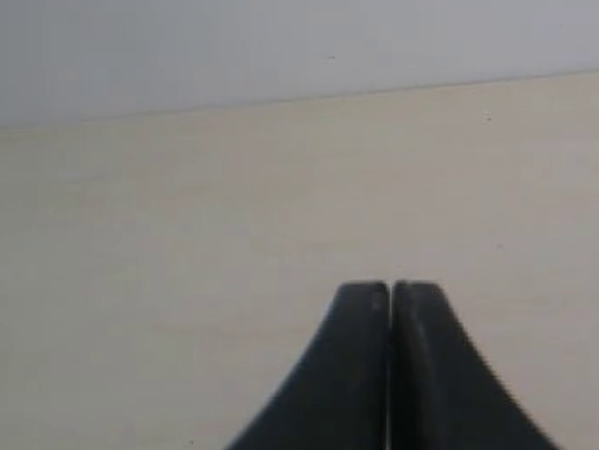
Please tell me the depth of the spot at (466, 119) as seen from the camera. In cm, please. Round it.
64 centimetres.

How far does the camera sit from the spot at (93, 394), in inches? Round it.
17 inches.

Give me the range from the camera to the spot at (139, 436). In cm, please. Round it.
42 centimetres.

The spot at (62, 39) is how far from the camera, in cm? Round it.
68 centimetres.

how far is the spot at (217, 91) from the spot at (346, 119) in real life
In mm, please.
112 millimetres.

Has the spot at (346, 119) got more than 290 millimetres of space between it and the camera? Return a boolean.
True

